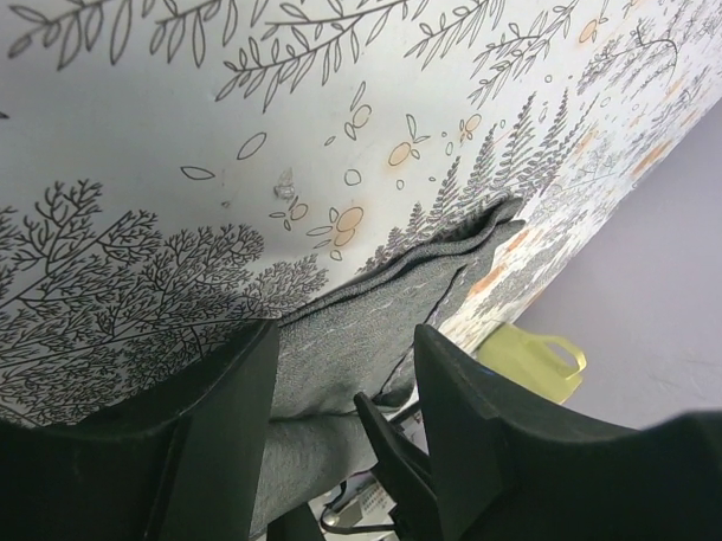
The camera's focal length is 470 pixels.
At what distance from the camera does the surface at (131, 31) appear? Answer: 6.3 centimeters
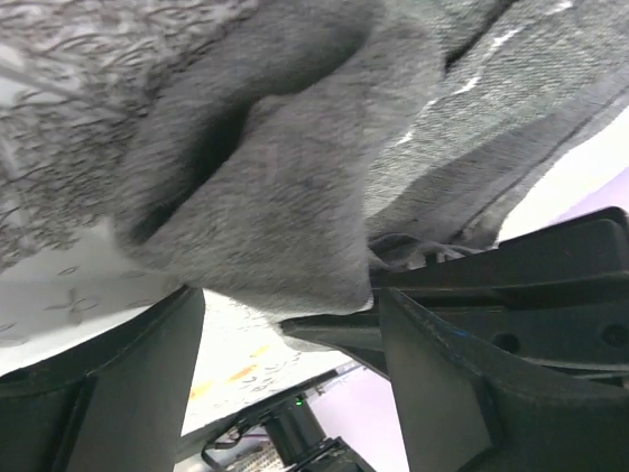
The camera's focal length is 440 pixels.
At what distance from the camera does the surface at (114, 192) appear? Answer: 9.0 centimeters
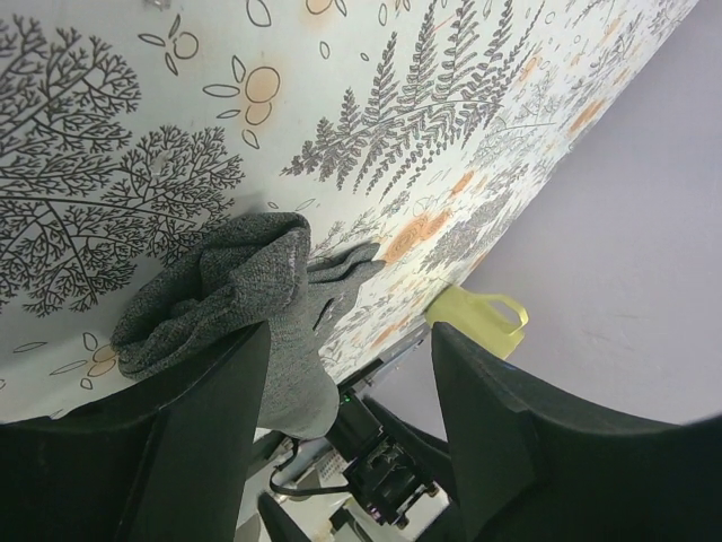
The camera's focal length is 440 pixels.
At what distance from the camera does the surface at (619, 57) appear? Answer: 37.0 centimeters
